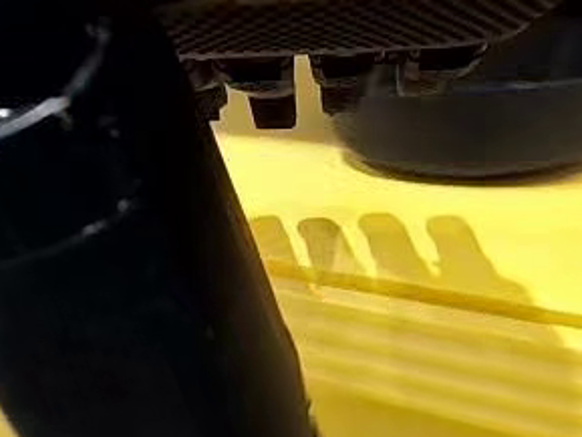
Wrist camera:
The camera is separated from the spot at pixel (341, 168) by 25cm.
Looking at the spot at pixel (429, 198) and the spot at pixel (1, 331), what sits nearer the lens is the spot at pixel (1, 331).
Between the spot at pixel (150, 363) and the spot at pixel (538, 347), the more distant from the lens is the spot at pixel (538, 347).
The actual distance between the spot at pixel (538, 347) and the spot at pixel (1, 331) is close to 14cm.
